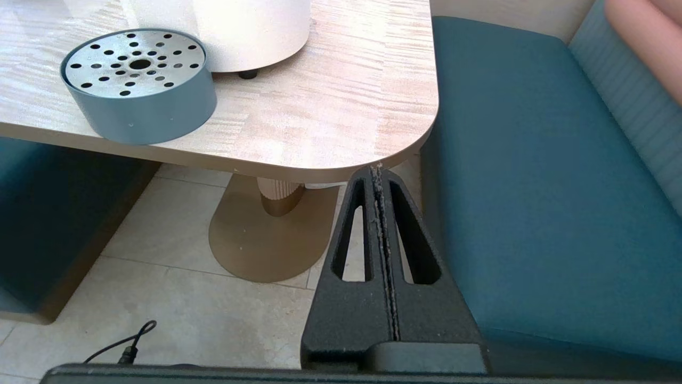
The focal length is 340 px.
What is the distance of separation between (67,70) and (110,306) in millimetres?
851

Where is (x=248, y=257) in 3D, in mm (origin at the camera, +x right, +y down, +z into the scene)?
(-283, 194, 1039)

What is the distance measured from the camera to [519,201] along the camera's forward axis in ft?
2.348

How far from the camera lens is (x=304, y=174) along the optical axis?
0.318m

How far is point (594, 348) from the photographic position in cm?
55.5

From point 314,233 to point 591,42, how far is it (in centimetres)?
110.1

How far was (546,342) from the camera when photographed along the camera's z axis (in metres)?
0.558

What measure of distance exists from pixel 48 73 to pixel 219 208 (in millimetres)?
798

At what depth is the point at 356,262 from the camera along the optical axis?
43.10 inches

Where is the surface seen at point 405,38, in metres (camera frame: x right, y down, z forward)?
(0.090, -0.221, 0.493)

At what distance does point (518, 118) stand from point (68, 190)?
114.1cm

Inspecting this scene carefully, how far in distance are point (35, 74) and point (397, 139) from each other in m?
0.393

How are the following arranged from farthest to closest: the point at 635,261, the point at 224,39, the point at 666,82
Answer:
the point at 666,82 → the point at 635,261 → the point at 224,39

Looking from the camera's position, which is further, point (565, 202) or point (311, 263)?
point (311, 263)

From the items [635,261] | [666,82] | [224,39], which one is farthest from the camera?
[666,82]

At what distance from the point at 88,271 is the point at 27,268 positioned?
0.748 feet

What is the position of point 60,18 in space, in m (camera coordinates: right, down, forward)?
(-0.370, -0.228, 0.448)

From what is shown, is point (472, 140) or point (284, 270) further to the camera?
point (284, 270)

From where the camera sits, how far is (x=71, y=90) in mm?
288

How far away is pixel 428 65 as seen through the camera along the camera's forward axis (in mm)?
452

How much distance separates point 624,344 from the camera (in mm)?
552

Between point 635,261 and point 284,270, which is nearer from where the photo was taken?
point 635,261

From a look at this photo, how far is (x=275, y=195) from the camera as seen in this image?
1.067 metres
